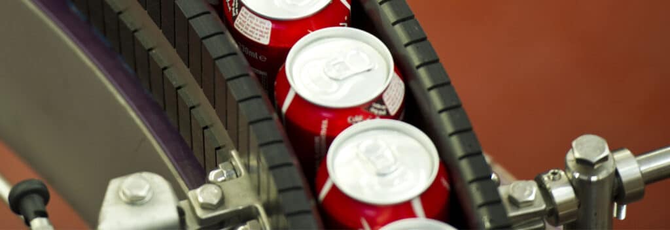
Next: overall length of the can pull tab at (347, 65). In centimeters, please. 2.4
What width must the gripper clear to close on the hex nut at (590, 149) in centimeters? 1.9
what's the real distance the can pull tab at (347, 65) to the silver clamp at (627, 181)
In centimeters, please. 16.3
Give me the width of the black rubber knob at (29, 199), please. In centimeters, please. 2.1
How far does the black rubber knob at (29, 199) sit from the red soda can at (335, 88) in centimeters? 18.5
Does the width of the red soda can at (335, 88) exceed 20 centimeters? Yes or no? No
